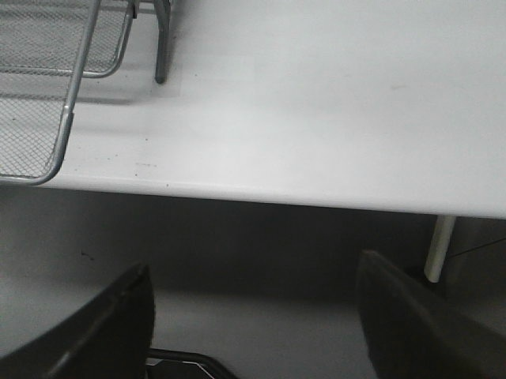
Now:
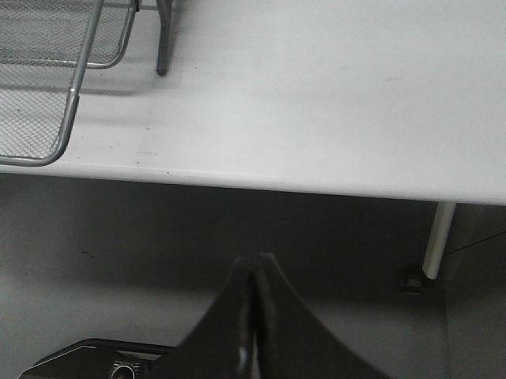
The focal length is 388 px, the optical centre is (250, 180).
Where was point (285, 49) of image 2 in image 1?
[288, 55]
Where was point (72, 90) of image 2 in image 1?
[66, 107]
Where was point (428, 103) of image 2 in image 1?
[435, 112]
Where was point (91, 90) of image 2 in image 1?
[88, 98]
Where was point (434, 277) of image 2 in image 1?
[436, 281]
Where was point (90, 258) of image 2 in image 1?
[90, 259]
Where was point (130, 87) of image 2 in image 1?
[127, 95]
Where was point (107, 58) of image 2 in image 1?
[104, 66]
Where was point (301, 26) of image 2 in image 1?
[304, 31]
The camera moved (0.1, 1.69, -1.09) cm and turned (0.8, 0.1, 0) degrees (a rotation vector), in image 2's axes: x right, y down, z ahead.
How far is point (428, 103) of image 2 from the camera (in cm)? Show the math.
In image 1: (435, 112)
Lens distortion: small
With the camera's turn undone = (435, 112) rotated by (-0.8, -0.1, 0) degrees = (434, 118)
Parallax in y = 118 − 103 = 15 px
Pixels from centre = 118 − 180 = -62 px
Depth = (focal length × move down − pixels from centre × move ahead) ÷ parallax = (388 × 1.69 − (-62) × (-1.09)) ÷ 15 = (655.72 − 67.58) ÷ 15 = 588.14 ÷ 15 = 39.2 cm
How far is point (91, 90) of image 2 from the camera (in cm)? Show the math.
In image 1: (88, 98)
Lens distortion: small
With the camera's turn undone = (88, 98) rotated by (-0.8, -0.1, 0) degrees = (88, 104)
Parallax in y = 104 − 90 = 14 px
Pixels from centre = 104 − 180 = -76 px
Depth = (focal length × move down − pixels from centre × move ahead) ÷ parallax = (388 × 1.69 − (-76) × (-1.09)) ÷ 14 = (655.72 − 82.84) ÷ 14 = 572.88 ÷ 14 = 40.9 cm
